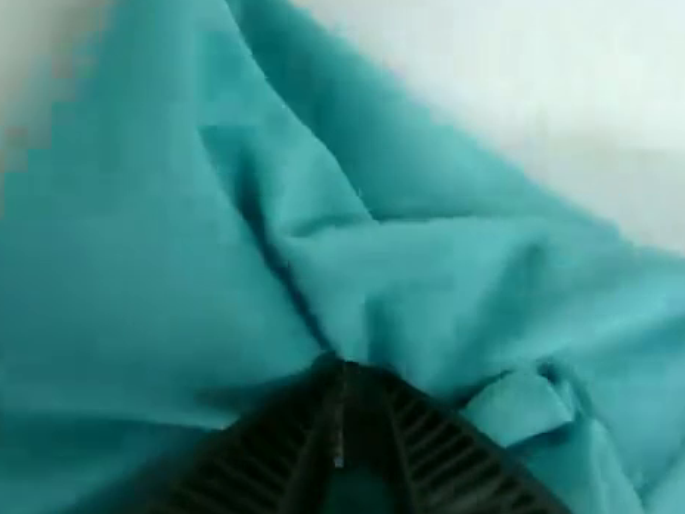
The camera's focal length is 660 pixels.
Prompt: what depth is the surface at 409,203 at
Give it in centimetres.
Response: roughly 13.1 centimetres

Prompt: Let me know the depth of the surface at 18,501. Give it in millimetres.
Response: roughly 137 millimetres

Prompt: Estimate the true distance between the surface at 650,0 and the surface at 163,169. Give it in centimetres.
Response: roughly 9.8 centimetres

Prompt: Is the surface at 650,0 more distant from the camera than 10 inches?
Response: no

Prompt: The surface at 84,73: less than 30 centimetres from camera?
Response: yes

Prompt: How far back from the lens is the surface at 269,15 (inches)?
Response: roughly 5.1 inches

